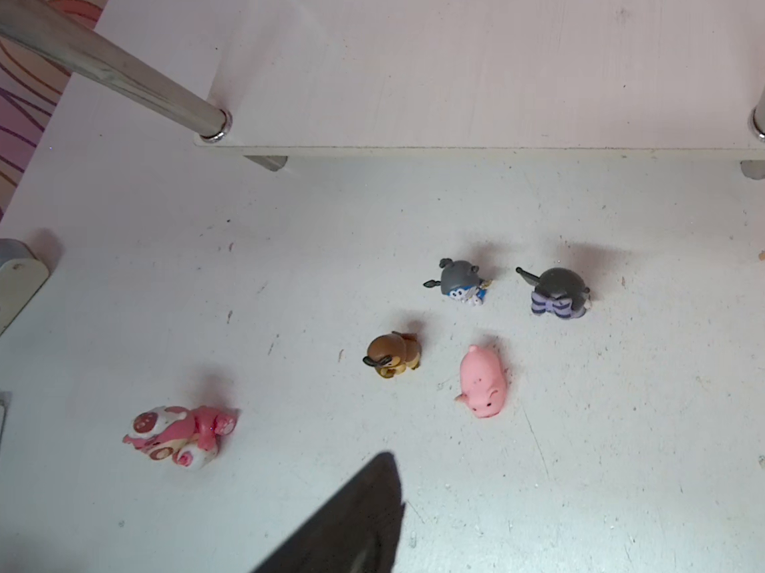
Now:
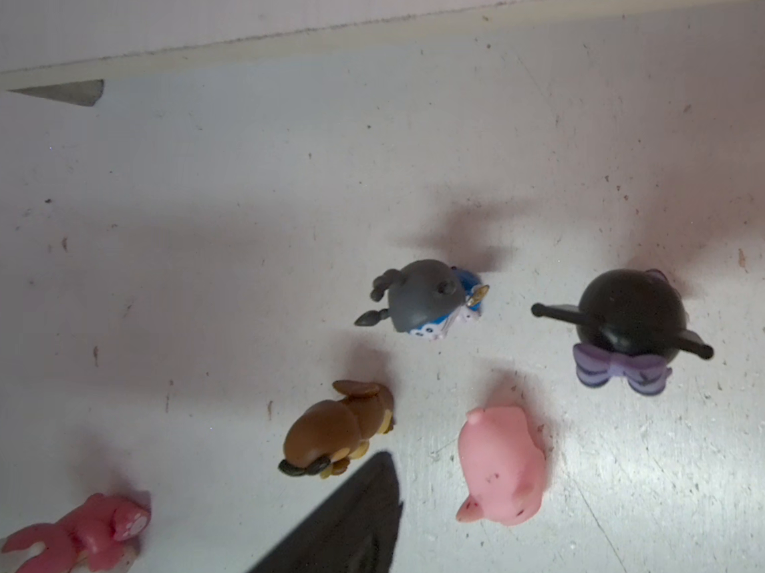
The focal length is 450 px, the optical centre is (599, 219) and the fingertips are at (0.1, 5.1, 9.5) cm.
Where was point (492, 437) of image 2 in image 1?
[480, 358]
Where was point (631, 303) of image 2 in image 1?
[563, 277]
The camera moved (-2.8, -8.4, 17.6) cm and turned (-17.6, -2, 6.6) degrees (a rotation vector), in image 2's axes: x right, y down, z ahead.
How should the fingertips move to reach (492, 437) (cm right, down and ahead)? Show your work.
Same point in image 1: (480, 358)
Lens distortion: small
Corrected for the turn = (480, 358) rotated by (17.6, 2, -6.6) degrees = (510, 226)
Parallax in y = 226 - 437 = -211 px
Pixels from centre = 226 - 219 = 7 px
Depth = (focal length * move down - pixels from centre * move ahead) / parallax = (450 * (-8.4) - 7 * 17.6) / (-211) = (-3780 - 123.2) / (-211) = -3903.2 / (-211) = 18.5 cm
Right of the camera ≈ -4.4 cm
Down from the camera ≈ 8.3 cm
Offset = (right, down, depth) - fingertips = (-4.4, 8.3, 18.5) - (0.1, 5.1, 9.5) = (-4.5, 3.2, 9.0) cm
Is that point where the fingertips would close? no
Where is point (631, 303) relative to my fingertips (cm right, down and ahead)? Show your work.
Same point in image 1: (563, 277)
Lens distortion: small
Corrected for the turn = (563, 277) rotated by (17.6, 2, -6.6) degrees = (578, 141)
Parallax in y = 141 - 303 = -162 px
Pixels from centre = 141 - 219 = -78 px
Depth = (focal length * move down - pixels from centre * move ahead) / parallax = (450 * (-8.4) - (-78) * 17.6) / (-162) = (-3780 - (-1372.8)) / (-162) = -2407.2 / (-162) = 14.9 cm
Right of the camera ≈ 1.1 cm
Down from the camera ≈ 2.6 cm
Offset = (right, down, depth) - fingertips = (1.1, 2.6, 14.9) - (0.1, 5.1, 9.5) = (1.0, -2.5, 5.4) cm
Is that point where the fingertips would close? no
